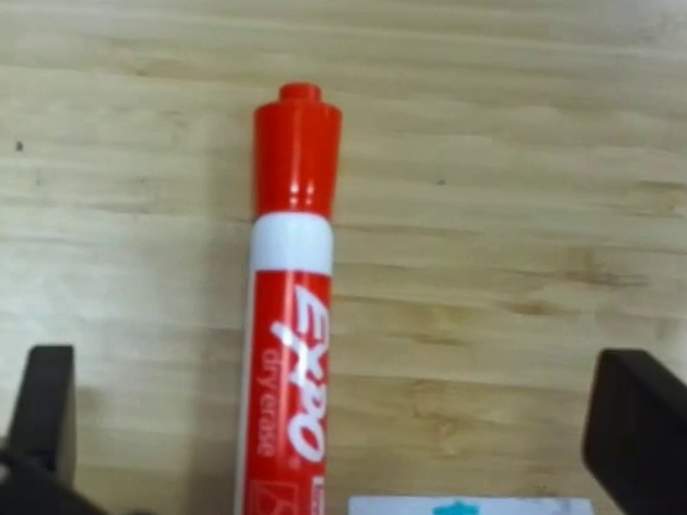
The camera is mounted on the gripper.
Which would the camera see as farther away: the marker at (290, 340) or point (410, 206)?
Point (410, 206)
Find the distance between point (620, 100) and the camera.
8.7 inches
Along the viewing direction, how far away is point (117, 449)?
7.4 inches
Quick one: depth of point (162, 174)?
7.8 inches
